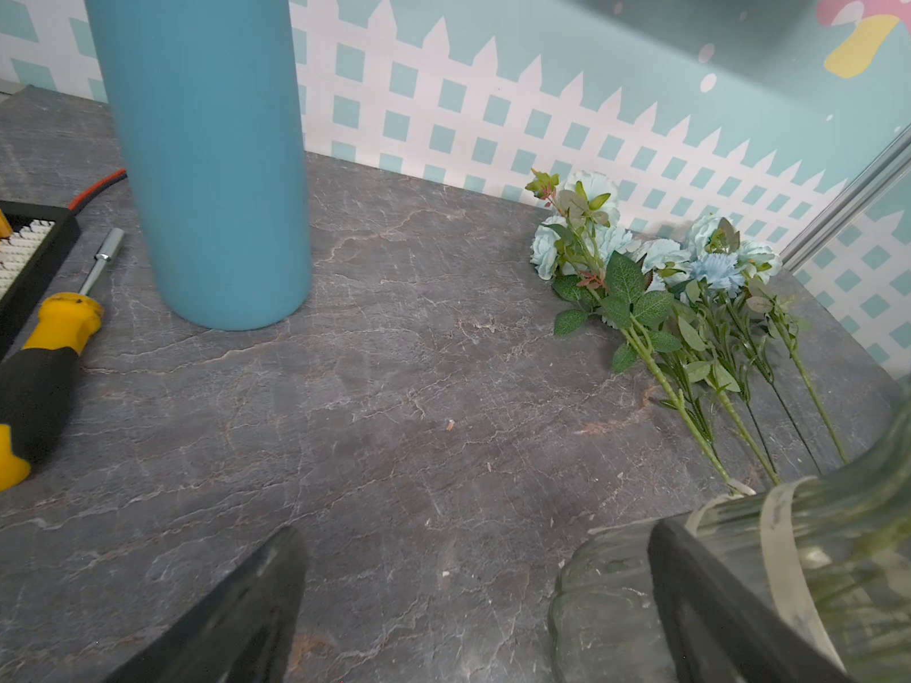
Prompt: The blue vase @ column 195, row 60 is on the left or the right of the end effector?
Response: Left

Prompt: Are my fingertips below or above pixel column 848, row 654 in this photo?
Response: Above

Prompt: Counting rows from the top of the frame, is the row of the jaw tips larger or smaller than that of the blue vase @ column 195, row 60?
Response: Larger

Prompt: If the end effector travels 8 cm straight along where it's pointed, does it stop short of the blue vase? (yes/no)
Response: Yes

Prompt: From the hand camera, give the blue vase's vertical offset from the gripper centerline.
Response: 11.1 cm up

